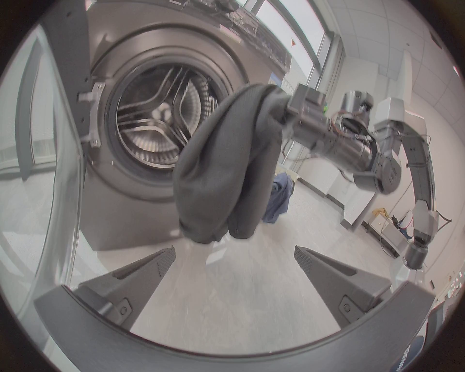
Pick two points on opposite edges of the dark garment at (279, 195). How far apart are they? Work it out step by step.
Real size ~ 28.6 cm
Edges: (272, 223), (286, 173)
Size in the image = sqrt((286 - 272)**2 + (223 - 173)**2) = 52 px
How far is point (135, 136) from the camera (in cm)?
43.0
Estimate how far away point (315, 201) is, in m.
1.704
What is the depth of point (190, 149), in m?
0.132
